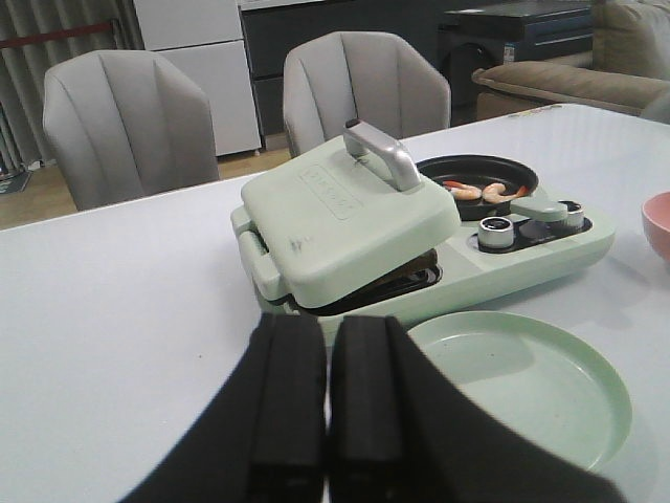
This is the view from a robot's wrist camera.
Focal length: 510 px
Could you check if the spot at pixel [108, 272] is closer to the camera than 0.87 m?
Yes

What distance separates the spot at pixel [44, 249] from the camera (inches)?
29.2

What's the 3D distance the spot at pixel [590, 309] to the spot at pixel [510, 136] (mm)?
553

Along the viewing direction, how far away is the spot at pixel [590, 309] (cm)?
50.5

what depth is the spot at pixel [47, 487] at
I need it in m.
0.381

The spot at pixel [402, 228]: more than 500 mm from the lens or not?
No

